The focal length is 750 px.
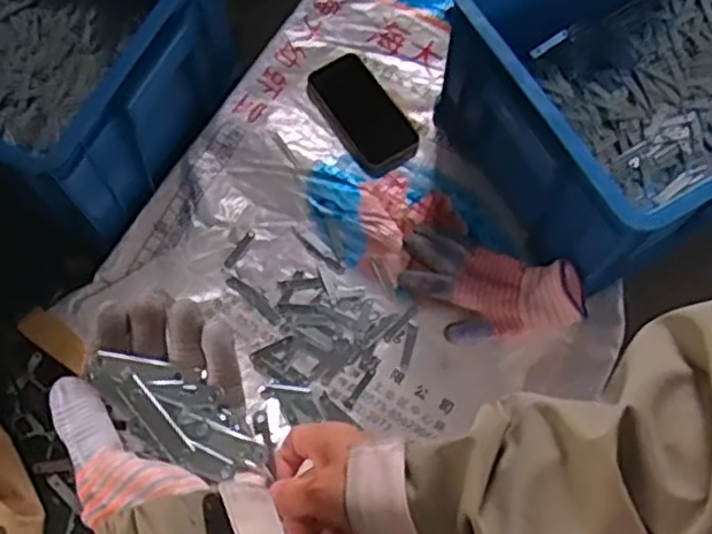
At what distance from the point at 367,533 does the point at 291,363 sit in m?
0.443

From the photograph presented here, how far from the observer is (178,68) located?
0.768 meters

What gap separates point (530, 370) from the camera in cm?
77.8

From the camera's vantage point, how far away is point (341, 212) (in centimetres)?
84.1

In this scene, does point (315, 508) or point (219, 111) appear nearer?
point (315, 508)

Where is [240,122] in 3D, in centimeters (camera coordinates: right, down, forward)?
(-13.5, -16.9, 88.3)

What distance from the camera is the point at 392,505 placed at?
1.138ft

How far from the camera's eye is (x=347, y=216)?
0.838m

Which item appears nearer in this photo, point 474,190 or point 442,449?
point 442,449

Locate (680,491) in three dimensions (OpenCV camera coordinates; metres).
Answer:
(0.135, 0.094, 0.315)

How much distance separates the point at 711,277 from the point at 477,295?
1.020 ft

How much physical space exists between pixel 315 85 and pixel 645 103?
379 millimetres

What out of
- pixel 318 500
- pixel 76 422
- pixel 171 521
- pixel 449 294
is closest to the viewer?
pixel 171 521

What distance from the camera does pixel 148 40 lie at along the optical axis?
2.275 ft

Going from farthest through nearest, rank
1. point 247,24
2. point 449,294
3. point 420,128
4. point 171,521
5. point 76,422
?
point 247,24
point 420,128
point 449,294
point 76,422
point 171,521

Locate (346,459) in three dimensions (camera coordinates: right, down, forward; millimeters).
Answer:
(-5, 95, 371)

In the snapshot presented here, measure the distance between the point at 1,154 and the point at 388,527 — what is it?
48.5cm

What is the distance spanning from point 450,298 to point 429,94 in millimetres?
265

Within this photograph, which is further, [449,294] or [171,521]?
[449,294]

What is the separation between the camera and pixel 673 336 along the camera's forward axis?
1.223 ft

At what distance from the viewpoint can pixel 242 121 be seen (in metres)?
0.884

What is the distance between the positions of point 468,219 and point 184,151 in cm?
33.4

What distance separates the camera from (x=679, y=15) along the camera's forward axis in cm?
87.8
